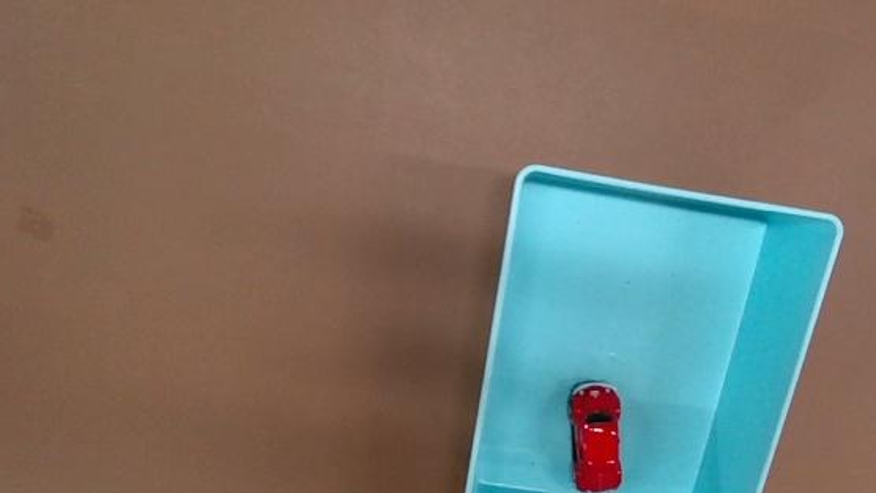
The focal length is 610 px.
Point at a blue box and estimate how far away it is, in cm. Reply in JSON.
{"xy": [675, 296], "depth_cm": 55.2}
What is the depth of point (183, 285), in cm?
54.6
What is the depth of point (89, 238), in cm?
53.4
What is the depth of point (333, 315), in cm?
55.6
